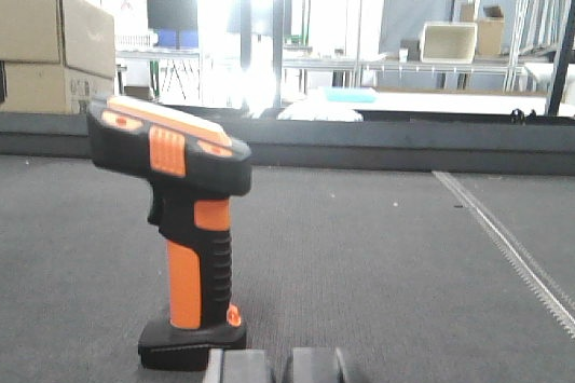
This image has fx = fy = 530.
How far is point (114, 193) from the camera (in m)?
0.796
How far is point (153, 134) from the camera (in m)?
0.315
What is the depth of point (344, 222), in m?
0.703
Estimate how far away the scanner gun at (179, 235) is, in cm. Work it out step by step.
Real span ≈ 18.3 cm
Edges: (165, 106), (195, 370)
Span in the image = √((195 - 165)² + (370 - 106)²) = 266 px
Distance = focal length · real span / span in the image = 530 · 18.3 / 266 = 36.5 cm
